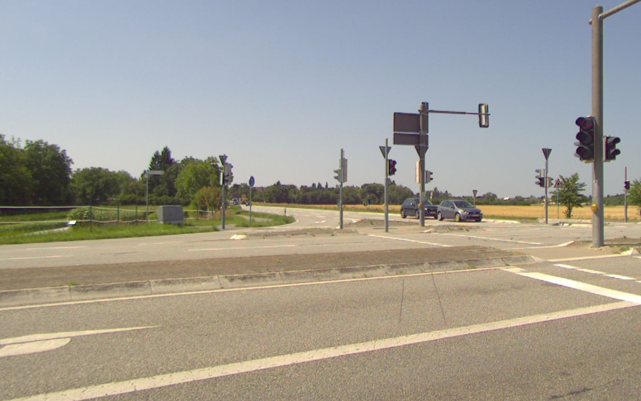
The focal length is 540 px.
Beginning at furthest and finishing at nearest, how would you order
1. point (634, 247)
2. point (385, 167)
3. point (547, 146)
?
1. point (547, 146)
2. point (385, 167)
3. point (634, 247)

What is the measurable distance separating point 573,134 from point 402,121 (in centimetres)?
1514

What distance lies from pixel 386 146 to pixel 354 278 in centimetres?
1519

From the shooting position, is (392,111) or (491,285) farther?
(392,111)

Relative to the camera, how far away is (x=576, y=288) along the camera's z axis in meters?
7.97

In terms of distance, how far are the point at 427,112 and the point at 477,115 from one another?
4.48m

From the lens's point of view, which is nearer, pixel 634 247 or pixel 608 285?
pixel 608 285

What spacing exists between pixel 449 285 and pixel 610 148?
867 cm

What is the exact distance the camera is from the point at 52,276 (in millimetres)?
7475

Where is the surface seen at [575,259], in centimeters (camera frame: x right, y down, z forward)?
(533, 119, 1121)

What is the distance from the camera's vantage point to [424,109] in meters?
29.4

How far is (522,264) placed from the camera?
10.5 m

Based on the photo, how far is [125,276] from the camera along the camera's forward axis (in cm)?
778

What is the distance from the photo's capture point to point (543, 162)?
1347 inches

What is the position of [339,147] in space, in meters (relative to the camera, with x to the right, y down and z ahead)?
(0.97, -2.57, 26.98)

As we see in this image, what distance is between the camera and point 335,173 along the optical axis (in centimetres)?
2671

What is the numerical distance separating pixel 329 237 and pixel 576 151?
7584 mm

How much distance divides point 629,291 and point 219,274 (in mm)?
5958

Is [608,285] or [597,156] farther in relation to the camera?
[597,156]

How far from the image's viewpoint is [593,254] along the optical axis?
12237 mm

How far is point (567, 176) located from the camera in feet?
211

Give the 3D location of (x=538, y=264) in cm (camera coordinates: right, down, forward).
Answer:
(428, 120, 1057)

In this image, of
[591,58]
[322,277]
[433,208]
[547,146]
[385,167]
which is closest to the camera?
[322,277]
